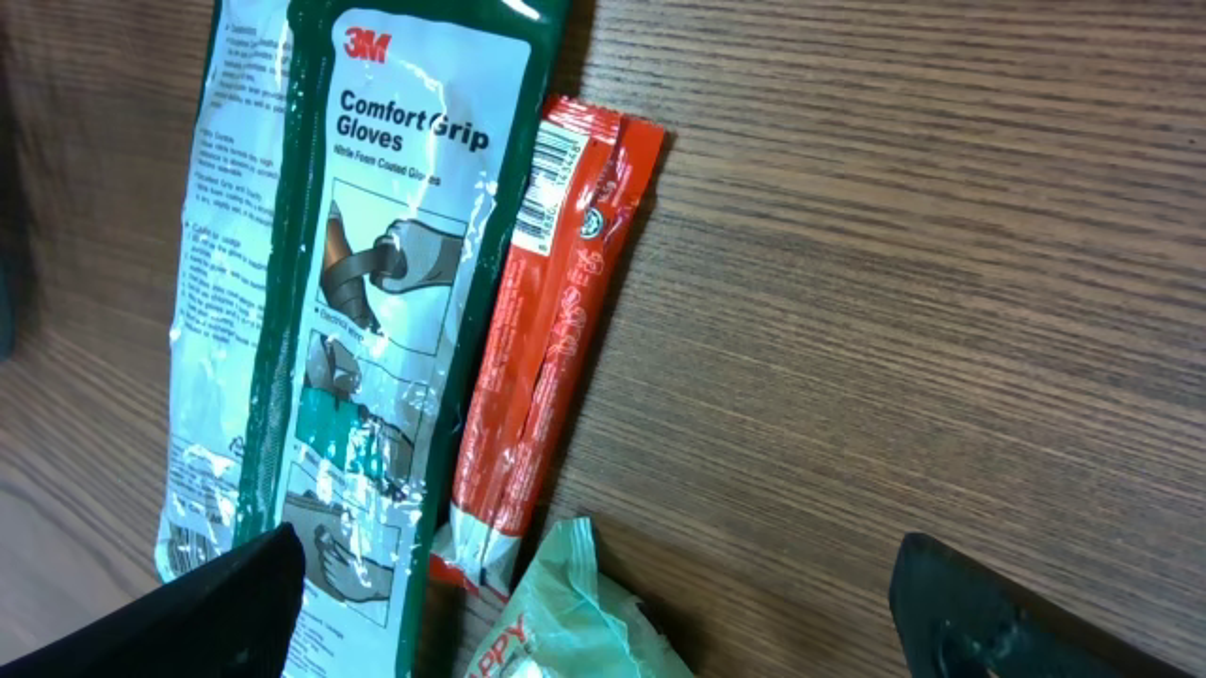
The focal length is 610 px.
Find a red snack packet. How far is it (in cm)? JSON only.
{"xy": [596, 144], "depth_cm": 15.3}
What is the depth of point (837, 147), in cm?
13.7
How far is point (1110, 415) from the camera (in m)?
0.123
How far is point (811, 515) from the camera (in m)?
0.153
